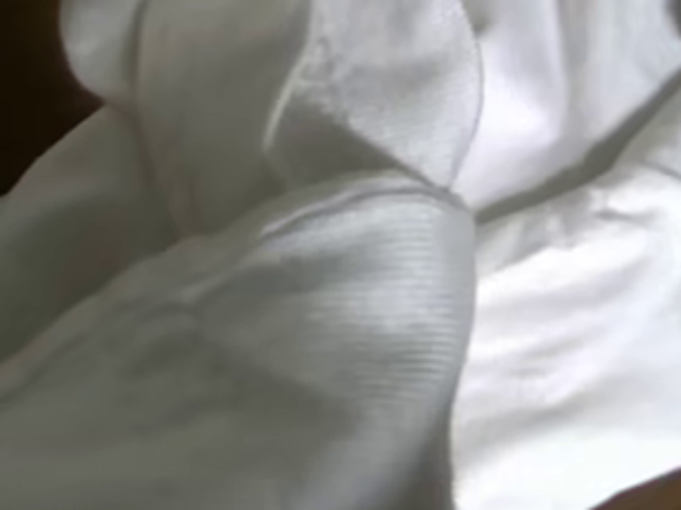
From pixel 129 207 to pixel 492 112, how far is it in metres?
0.126

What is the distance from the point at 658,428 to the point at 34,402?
0.234 m

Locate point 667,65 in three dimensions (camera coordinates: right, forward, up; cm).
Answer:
(11.8, 28.6, 6.9)

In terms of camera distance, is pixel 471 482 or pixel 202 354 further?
pixel 471 482

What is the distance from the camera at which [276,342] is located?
96mm

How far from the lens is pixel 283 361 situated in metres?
0.095

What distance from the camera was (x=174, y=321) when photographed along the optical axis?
0.313 ft

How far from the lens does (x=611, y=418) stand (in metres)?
0.265

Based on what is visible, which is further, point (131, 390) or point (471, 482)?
point (471, 482)

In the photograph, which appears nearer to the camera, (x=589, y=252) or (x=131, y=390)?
(x=131, y=390)

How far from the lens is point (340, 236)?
0.101 meters

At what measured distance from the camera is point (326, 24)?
0.107 m

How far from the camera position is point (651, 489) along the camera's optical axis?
279mm

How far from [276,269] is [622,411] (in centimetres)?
20.3

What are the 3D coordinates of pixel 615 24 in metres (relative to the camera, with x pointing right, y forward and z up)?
(0.096, 0.274, 0.081)

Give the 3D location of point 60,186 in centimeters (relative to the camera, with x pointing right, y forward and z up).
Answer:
(-6.8, 18.0, 1.7)

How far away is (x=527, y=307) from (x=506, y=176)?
43mm

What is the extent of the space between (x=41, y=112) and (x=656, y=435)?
0.225m

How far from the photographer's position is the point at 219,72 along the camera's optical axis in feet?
0.363

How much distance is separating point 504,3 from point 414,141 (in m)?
0.163

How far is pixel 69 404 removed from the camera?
91mm
